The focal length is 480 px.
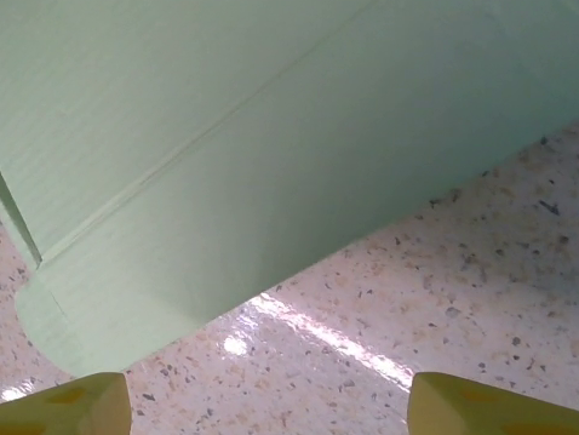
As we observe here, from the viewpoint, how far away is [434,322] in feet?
0.46

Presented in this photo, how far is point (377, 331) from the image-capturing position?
147 millimetres

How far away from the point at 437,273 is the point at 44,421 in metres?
0.11

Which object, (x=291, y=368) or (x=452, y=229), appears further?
(x=291, y=368)

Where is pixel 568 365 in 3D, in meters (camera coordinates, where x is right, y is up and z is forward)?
(0.074, -0.039, 0.130)

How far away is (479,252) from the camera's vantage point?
13.4 cm

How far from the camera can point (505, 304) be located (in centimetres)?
13.3

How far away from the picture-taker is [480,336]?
137 mm

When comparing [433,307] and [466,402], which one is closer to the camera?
[466,402]

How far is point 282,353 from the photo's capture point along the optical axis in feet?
0.52

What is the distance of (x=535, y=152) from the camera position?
126 millimetres

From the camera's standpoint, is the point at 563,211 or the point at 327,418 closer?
the point at 563,211

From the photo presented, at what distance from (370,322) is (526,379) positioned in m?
0.04

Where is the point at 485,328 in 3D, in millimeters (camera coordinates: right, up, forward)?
(55, -31, 136)

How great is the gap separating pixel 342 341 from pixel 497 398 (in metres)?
0.08

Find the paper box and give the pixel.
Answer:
(271, 106)

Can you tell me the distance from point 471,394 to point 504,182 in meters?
0.07

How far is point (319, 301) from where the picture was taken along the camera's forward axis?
0.15 meters
